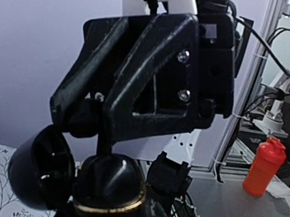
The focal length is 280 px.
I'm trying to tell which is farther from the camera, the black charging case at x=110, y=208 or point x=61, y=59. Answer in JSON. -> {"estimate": "point x=61, y=59"}
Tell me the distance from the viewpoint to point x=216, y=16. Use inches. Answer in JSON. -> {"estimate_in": 6.2}
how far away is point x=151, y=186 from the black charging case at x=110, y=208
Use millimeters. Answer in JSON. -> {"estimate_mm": 506}
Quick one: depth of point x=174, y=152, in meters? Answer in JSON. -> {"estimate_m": 0.542}
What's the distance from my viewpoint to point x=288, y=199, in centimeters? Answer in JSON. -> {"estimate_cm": 79.3}
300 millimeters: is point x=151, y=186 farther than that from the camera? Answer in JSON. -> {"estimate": true}
